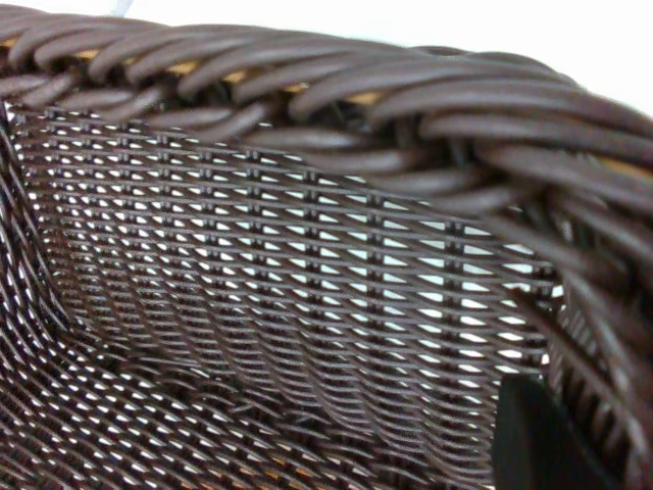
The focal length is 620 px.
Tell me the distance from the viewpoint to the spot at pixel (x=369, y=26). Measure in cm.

around 35.0 centimetres

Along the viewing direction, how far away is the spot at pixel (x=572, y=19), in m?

around 0.275 metres

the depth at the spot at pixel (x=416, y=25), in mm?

around 329 millimetres

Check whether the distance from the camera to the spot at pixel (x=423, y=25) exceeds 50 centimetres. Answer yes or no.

no

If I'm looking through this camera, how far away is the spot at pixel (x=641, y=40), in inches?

around 10.1 inches

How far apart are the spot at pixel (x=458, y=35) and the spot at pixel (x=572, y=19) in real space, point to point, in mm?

around 57 millimetres

